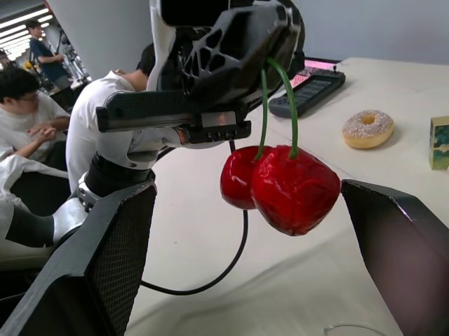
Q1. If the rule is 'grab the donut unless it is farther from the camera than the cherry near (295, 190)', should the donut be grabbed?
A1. No

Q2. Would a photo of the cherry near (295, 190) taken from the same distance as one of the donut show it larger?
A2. No

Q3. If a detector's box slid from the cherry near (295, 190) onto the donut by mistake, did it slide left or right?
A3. Right

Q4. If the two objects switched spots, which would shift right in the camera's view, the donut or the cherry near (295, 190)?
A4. The cherry

